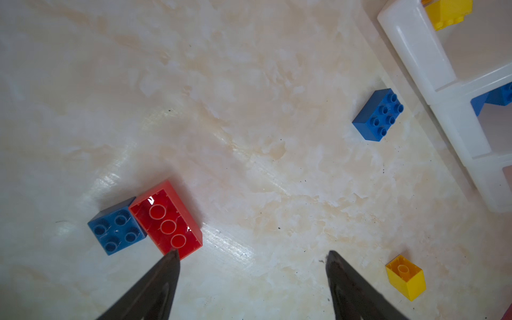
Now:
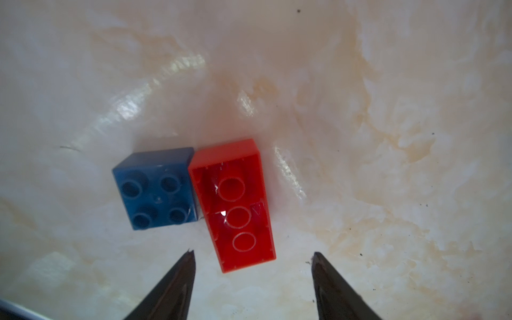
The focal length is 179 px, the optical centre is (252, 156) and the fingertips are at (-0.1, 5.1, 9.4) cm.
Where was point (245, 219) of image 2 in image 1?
[173, 227]
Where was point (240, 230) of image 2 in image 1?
[173, 234]
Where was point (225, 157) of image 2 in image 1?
[148, 195]
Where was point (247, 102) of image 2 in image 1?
[159, 162]
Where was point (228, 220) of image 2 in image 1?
[163, 230]
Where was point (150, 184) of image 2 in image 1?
[110, 224]
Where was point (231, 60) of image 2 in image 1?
[142, 145]
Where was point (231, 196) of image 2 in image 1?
[159, 216]
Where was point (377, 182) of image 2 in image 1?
[262, 177]
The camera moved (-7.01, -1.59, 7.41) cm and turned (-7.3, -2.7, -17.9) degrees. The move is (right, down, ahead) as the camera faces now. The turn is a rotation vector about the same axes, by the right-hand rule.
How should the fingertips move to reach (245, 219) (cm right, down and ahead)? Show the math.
Match in image 1: (173, 227)
Lens distortion: small
Corrected for the turn = (173, 227) rotated by (7.3, 2.7, 17.9) degrees = (172, 176)
Parallax in x = 172 - 245 = -73 px
Pixels from centre = 172 - 252 = -80 px
Depth = (focal length × move right - pixels from centre × move ahead) / parallax = (179 × (-7.01) - (-80) × 7.41) / (-73) = (-1254.79 - (-592.8)) / (-73) = -661.99 / (-73) = 9.1 cm
Right of the camera ≈ -0.4 cm
Down from the camera ≈ 3.0 cm
Offset = (right, down, depth) - fingertips = (-0.4, 3.0, 9.1) - (-0.1, 5.1, 9.4) = (-0.3, -2.1, -0.3) cm
Between the fingers? no
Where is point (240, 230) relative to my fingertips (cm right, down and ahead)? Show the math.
Match in image 1: (173, 234)
Lens distortion: small
Corrected for the turn = (173, 234) rotated by (7.3, 2.7, 17.9) degrees = (170, 183)
Parallax in x = 170 - 240 = -70 px
Pixels from centre = 170 - 252 = -82 px
Depth = (focal length × move right - pixels from centre × move ahead) / parallax = (179 × (-7.01) - (-82) × 7.41) / (-70) = (-1254.79 - (-607.62)) / (-70) = -647.17 / (-70) = 9.2 cm
Right of the camera ≈ -0.6 cm
Down from the camera ≈ 3.6 cm
Offset = (right, down, depth) - fingertips = (-0.6, 3.6, 9.2) - (-0.1, 5.1, 9.4) = (-0.5, -1.5, -0.2) cm
Between the fingers? maybe
